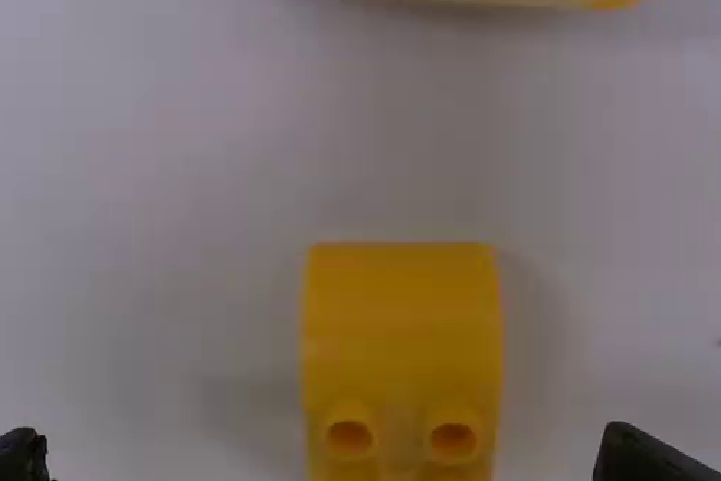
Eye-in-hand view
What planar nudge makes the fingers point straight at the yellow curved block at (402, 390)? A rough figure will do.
12 millimeters to the right, then 17 millimeters up.
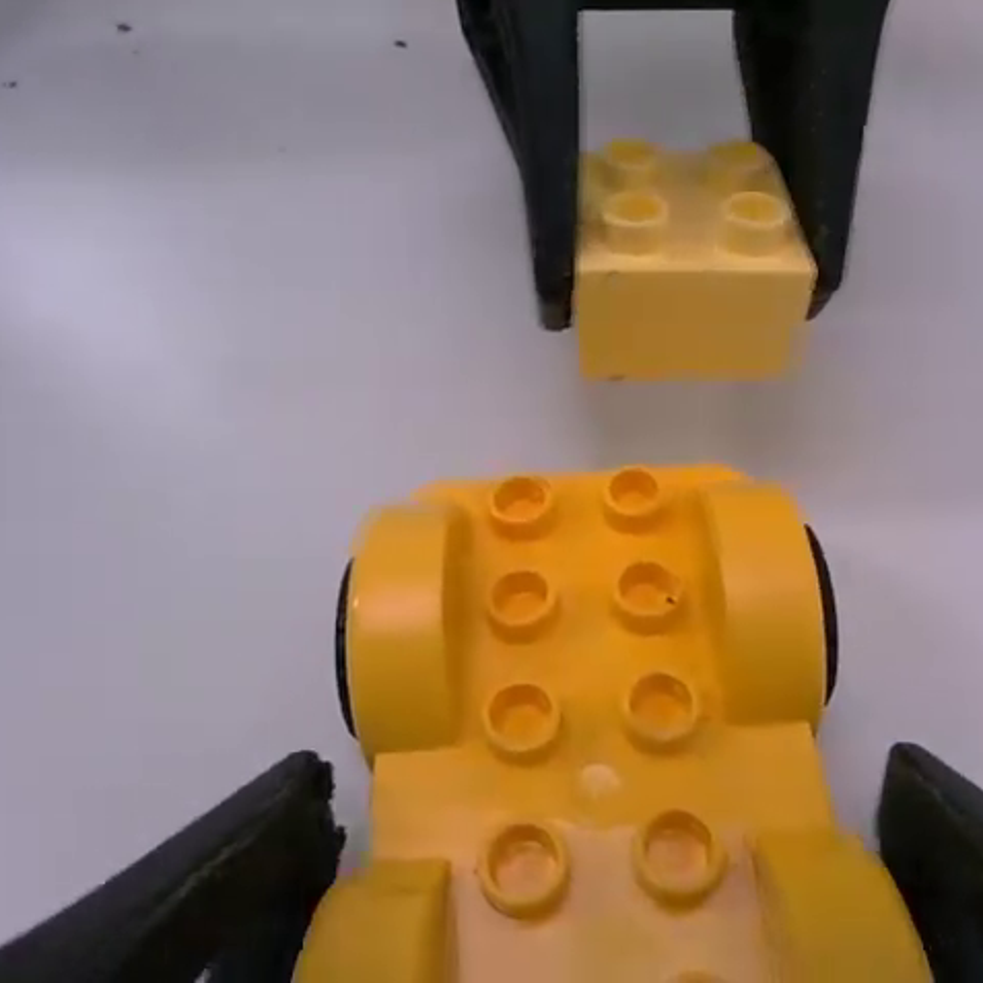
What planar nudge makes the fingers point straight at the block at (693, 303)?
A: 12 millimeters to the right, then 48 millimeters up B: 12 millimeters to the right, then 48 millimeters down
A
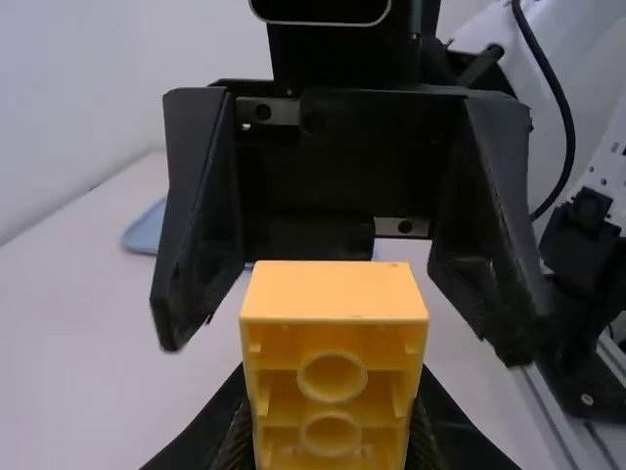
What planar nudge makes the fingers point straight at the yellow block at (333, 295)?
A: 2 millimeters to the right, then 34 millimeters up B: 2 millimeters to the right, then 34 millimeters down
A
